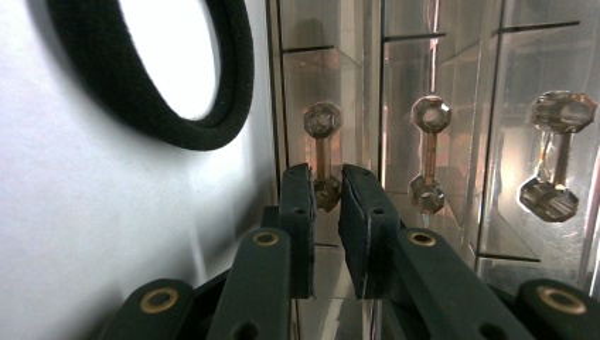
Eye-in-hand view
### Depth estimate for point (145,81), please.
roughly 0.05m

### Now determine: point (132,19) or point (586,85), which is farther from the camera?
point (586,85)

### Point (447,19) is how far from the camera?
roughly 0.09m

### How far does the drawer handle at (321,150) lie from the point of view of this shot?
roughly 0.09m

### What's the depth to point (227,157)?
roughly 0.08m

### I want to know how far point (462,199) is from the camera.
roughly 0.10m

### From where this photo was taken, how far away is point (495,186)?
roughly 0.10m

